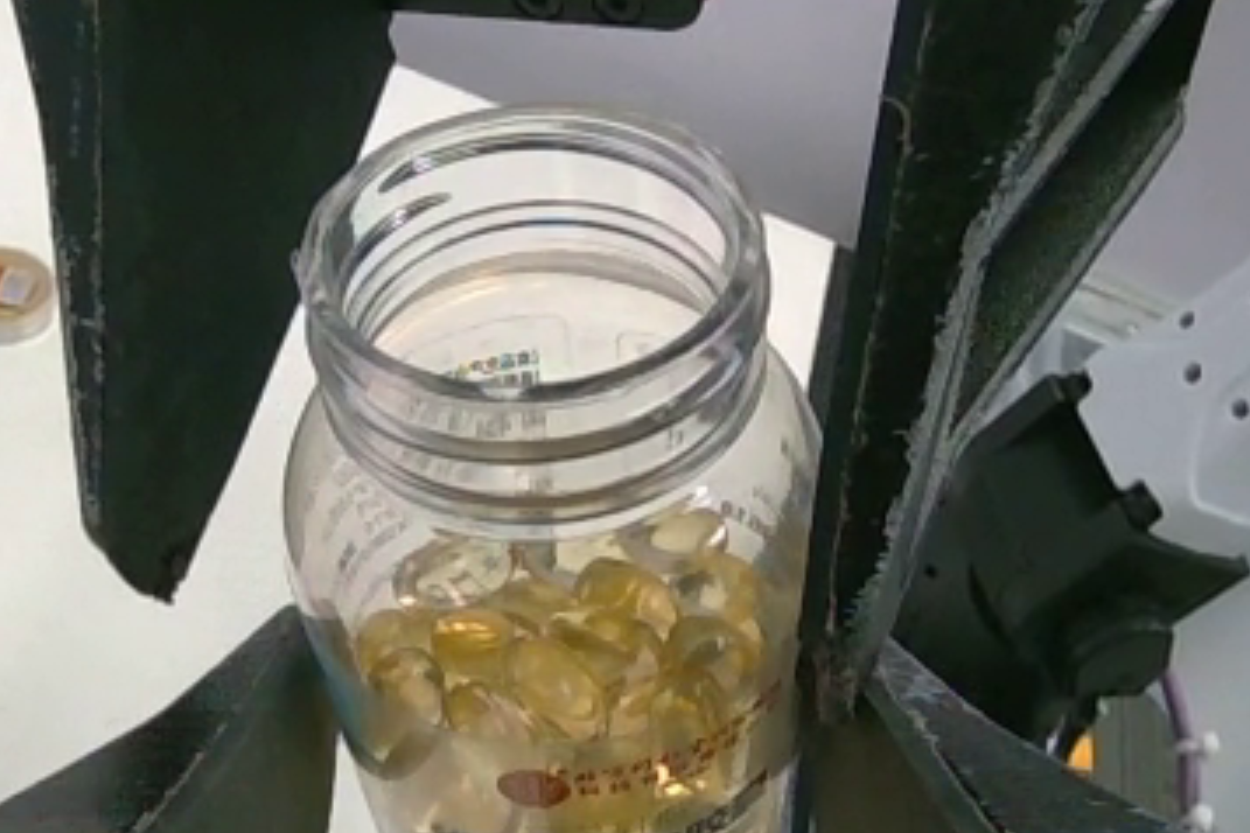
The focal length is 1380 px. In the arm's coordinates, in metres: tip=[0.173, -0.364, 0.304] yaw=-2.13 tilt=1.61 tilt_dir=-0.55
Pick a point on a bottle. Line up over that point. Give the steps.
Bottle: at (558, 439)
Going straight down, the gripper lands at: (577, 638)
Error right in the picture ≈ -0.014 m
Error up in the picture ≈ -0.015 m (measured in the arm's xy plane; from this camera angle, the point appears above the landing spot)
Picture right, in the arm's axes = (cos(yaw), sin(yaw)) = (cos(-2.13), sin(-2.13)) = (-0.531, -0.848)
Picture up, in the arm's axes = (-sin(yaw), cos(yaw)) = (0.848, -0.531)
Move = error right × picture right + error up × picture up = -0.014 × (-0.531, -0.848) + (-0.015) × (0.848, -0.531) = (-0.005, 0.020) m
Goal = tip + move = (0.173, -0.364) + (-0.005, 0.020) = (0.168, -0.344) m
Length of the move = √((-0.005)² + 0.020²) = 0.021 m
Lined up before the move (within 0.02 m)? 0.021 ≥ 0.02, so no
